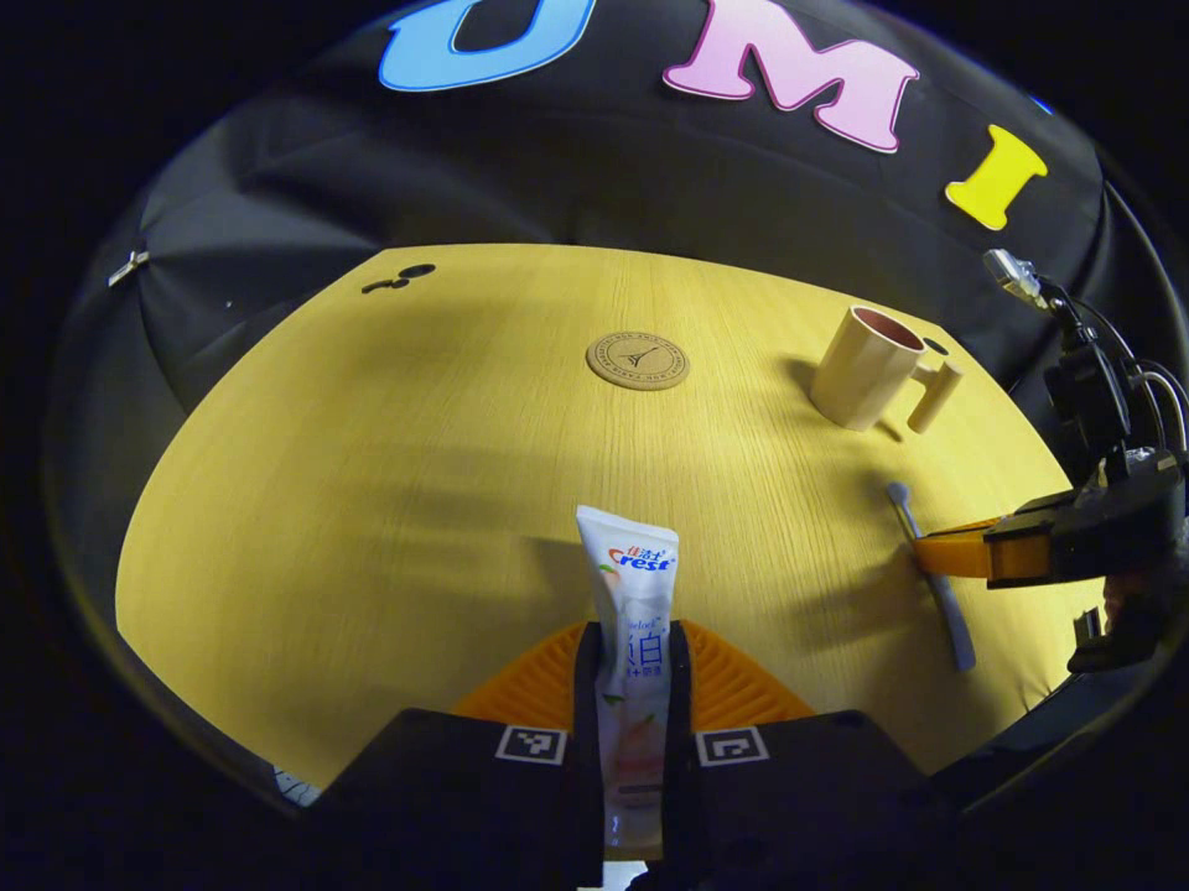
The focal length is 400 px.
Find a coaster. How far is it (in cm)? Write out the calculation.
Position in the image: (637, 359)
Endpoints: (587, 361), (689, 361)
Apparent span = 689 - 587 = 102 px
Physical span ~ 9.4 cm
Distance from the camera = focal length * physical span / apparent span = 400 * 9.4 / 102 = 36.9 cm
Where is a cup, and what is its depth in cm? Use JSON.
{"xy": [868, 366], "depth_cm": 28.8}
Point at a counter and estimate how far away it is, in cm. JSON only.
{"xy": [365, 496], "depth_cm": 20.1}
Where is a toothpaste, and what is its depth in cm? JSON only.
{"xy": [633, 645], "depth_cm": 11.6}
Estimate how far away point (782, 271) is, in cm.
59.6
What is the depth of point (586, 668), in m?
0.100
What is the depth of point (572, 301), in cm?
42.2
